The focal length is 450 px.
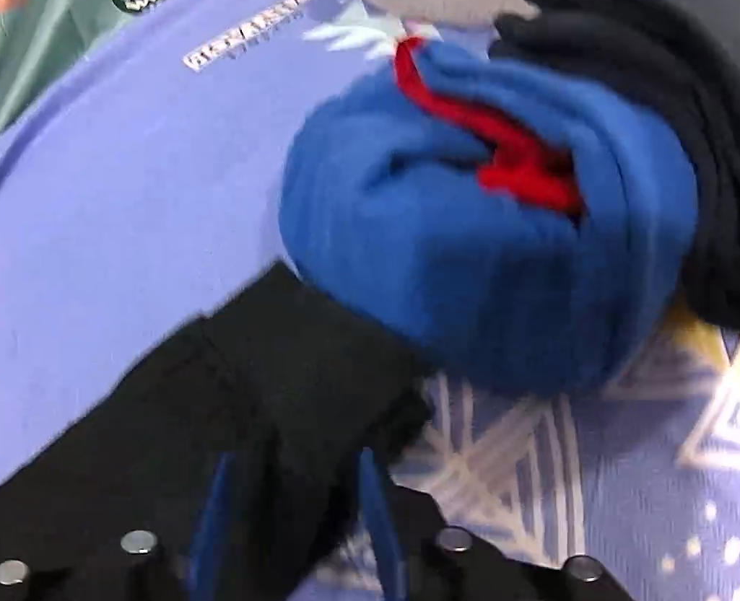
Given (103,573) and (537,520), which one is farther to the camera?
(537,520)

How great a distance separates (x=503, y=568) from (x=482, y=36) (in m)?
0.37

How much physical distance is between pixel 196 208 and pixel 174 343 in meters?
0.13

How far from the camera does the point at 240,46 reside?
1.319 feet

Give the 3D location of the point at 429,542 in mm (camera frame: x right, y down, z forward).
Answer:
(13, 46, 76)

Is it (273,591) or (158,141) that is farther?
(158,141)

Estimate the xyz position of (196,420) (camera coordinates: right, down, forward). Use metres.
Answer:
(-0.069, 0.048, 0.163)

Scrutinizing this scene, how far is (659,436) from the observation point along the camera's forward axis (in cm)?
12.5

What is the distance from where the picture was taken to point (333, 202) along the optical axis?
16.6 cm

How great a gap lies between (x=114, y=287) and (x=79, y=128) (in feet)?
0.88

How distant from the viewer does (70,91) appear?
1.339 feet

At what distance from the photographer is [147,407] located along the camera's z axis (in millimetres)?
173

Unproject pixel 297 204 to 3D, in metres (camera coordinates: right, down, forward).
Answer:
(-0.033, -0.045, 0.202)

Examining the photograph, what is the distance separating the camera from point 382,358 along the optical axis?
150 millimetres

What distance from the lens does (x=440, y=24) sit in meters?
0.34

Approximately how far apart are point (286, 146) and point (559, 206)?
209 millimetres

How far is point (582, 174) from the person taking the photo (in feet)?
0.31

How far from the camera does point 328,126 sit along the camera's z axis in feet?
0.66

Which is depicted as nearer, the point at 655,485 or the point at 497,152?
the point at 655,485

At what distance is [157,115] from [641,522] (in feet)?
1.51

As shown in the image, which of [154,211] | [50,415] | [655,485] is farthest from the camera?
[154,211]

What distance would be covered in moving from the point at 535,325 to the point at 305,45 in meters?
0.37

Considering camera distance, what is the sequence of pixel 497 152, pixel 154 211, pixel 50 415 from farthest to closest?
pixel 154 211
pixel 50 415
pixel 497 152
